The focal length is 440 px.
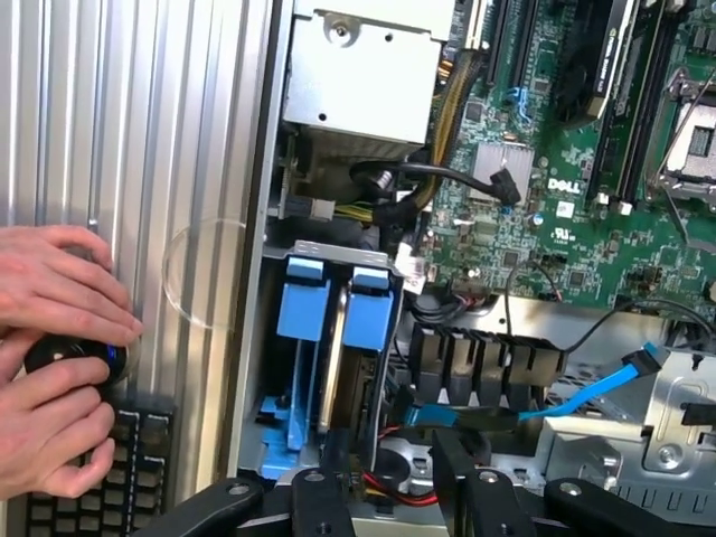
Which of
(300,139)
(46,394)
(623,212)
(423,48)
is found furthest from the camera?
(623,212)

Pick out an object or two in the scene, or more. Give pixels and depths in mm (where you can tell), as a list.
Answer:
- keyboard (113,502): 359 mm
- disk (333,358): 225 mm
- blue flat cable (593,392)
- silver power-supply box (358,68): 188 mm
- green motherboard (559,213): 353 mm
- black knob (73,355): 323 mm

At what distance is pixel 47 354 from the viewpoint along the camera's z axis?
320mm

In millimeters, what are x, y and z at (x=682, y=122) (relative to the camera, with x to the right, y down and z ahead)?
(236, -110, 315)

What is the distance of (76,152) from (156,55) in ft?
0.33

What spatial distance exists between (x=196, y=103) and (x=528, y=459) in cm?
36.4

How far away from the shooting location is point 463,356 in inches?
11.37

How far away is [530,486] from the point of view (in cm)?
28.7

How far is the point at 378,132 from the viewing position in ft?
0.63

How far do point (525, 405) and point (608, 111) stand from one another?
0.23 m

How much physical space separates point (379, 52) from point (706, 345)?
1.289ft

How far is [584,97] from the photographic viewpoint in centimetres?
27.9

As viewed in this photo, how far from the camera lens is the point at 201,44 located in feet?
1.13

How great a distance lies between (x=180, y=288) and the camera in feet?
1.22

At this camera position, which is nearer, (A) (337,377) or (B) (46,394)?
(A) (337,377)

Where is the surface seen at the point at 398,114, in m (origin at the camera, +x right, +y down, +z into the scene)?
(0.018, -0.070, 0.192)

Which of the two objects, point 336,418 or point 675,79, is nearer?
point 336,418

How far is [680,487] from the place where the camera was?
306mm
